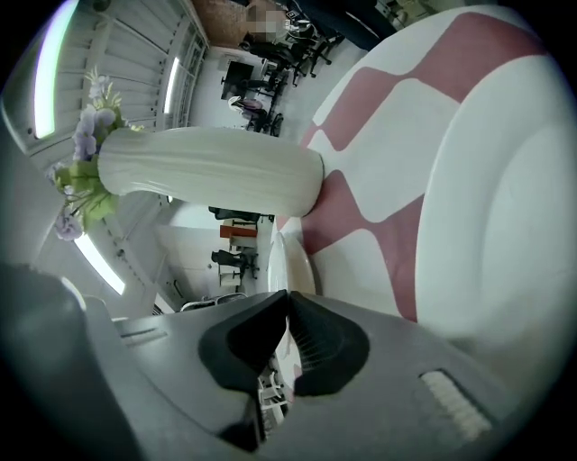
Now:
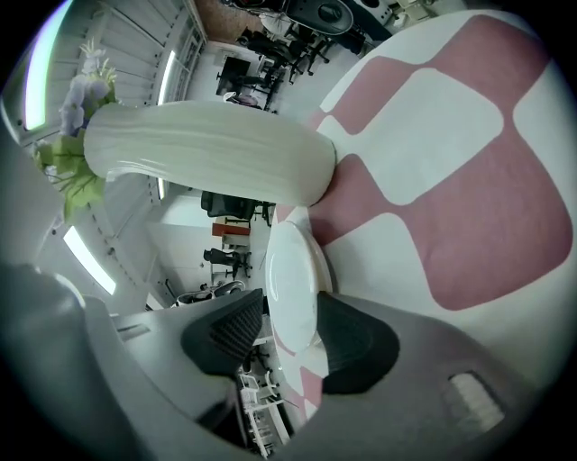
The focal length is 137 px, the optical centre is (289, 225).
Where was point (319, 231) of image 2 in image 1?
[308, 241]
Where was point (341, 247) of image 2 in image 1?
[325, 256]
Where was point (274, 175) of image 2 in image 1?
[266, 193]
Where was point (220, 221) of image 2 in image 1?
[227, 224]
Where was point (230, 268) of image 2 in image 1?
[237, 270]
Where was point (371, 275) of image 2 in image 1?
[349, 283]
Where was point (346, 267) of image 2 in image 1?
[330, 275]
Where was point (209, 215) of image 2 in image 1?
[217, 218]
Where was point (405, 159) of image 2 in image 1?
[380, 179]
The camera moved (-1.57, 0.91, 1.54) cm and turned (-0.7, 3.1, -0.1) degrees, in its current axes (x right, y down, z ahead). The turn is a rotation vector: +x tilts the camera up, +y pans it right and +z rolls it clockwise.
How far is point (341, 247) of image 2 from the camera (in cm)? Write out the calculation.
In image 1: (325, 256)
Lens distortion: small
Without the rotation = (325, 256) rotated by (0.7, -3.1, 0.1) degrees = (317, 254)
Shift in x = 317 - 341 = -24 px
Pixels from centre = 317 - 289 = 28 px
Depth = (focal length * move right - pixels from centre * move ahead) / shift = (137 * (-1.57) - 28 * 1.54) / (-24) = (-215.09 - 43.12) / (-24) = -258.21 / (-24) = 10.8 cm
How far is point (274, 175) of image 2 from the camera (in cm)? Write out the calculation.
In image 1: (266, 193)
Lens distortion: small
Without the rotation = (266, 193) rotated by (0.7, -3.1, 0.1) degrees = (258, 191)
Shift in x = 258 - 274 = -16 px
Pixels from centre = 258 - 289 = -31 px
Depth = (focal length * move right - pixels from centre * move ahead) / shift = (137 * (-1.57) - (-31) * 1.54) / (-16) = (-215.09 - (-47.74)) / (-16) = -167.35 / (-16) = 10.5 cm
